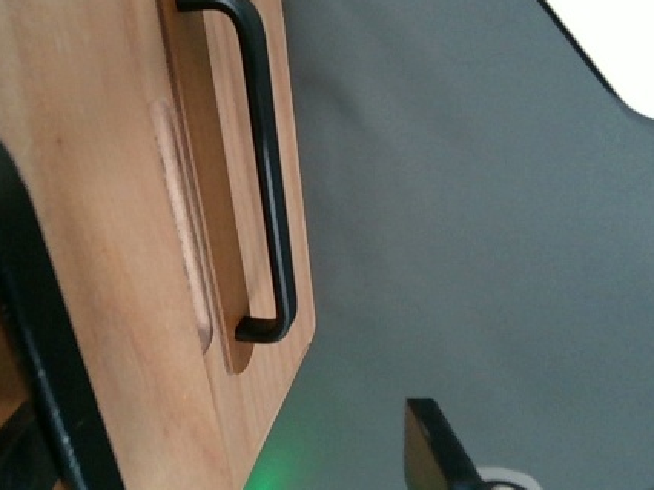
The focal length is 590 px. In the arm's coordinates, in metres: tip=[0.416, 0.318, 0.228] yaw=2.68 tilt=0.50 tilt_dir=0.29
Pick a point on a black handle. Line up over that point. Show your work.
Black handle: pixel (235, 5)
Going straight down, the gripper lands at: (397, 123)
Gap right in the image ≈ -0.045 m
Gap up in the image ≈ 0.084 m
Image right, in the arm's axes = (cos(yaw), sin(yaw)) = (cos(2.68), sin(2.68)) = (-0.895, 0.445)
Image up, in the arm's axes = (-sin(yaw), cos(yaw)) = (-0.445, -0.895)
Move = gap right × image right + gap up × image up = -0.045 × (-0.895, 0.445) + 0.084 × (-0.445, -0.895) = (0.003, -0.095) m
Target = tip + move = (0.416, 0.318) + (0.003, -0.095) = (0.419, 0.223) m
Distance to move = √(0.003² + (-0.095)²) = 0.095 m
Already lined up (within 0.02 m)? 0.095 ≥ 0.02, so no
